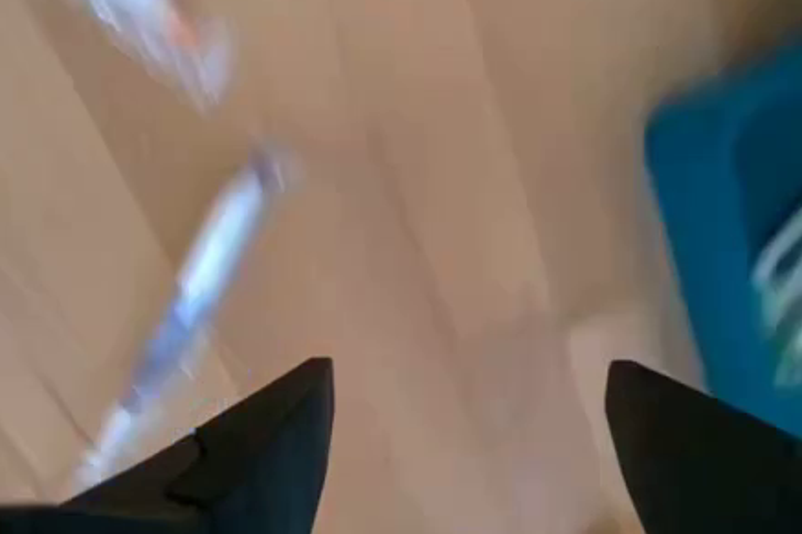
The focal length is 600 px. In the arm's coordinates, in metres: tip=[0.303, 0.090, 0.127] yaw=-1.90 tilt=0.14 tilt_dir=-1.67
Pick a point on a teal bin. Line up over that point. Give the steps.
Teal bin: at (755, 334)
Going straight down, the gripper lands at: (403, 219)
Gap right in the image ≈ 0.122 m
Gap up in the image ≈ -0.033 m
Image right, in the arm's axes = (cos(yaw), sin(yaw)) = (cos(-1.90), sin(-1.90)) = (-0.323, -0.946)
Image up, in the arm's axes = (-sin(yaw), cos(yaw)) = (0.946, -0.323)
Move = gap right × image right + gap up × image up = 0.122 × (-0.323, -0.946) + (-0.033) × (0.946, -0.323) = (-0.071, -0.105) m
Target = tip + move = (0.303, 0.090) + (-0.071, -0.105) = (0.232, -0.015) m
Distance to move = √((-0.071)² + (-0.105)²) = 0.127 m
Already lined up (within 0.02 m)? 0.127 ≥ 0.02, so no
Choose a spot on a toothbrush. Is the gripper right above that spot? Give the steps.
Toothbrush: at (195, 289)
Going straight down, the gripper lands at: (403, 219)
Gap right in the image ≈ -0.081 m
Gap up in the image ≈ -0.022 m
Image right, in the arm's axes = (cos(yaw), sin(yaw)) = (cos(-1.90), sin(-1.90)) = (-0.323, -0.946)
Image up, in the arm's axes = (-sin(yaw), cos(yaw)) = (0.946, -0.323)
Move = gap right × image right + gap up × image up = -0.081 × (-0.323, -0.946) + (-0.022) × (0.946, -0.323) = (0.005, 0.084) m
Target = tip + move = (0.303, 0.090) + (0.005, 0.084) = (0.308, 0.174) m
Distance to move = √(0.005² + 0.084²) = 0.084 m
Lined up (within 0.02 m)? 0.084 ≥ 0.02, so no
